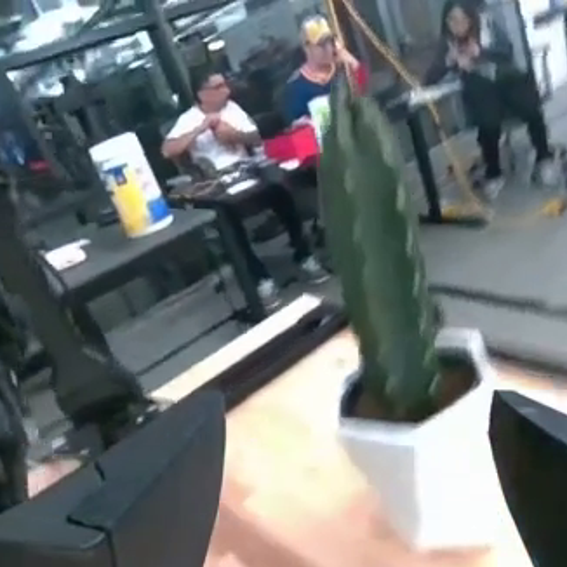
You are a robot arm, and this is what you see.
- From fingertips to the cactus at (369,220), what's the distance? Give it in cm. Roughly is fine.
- Approximately 29 cm.
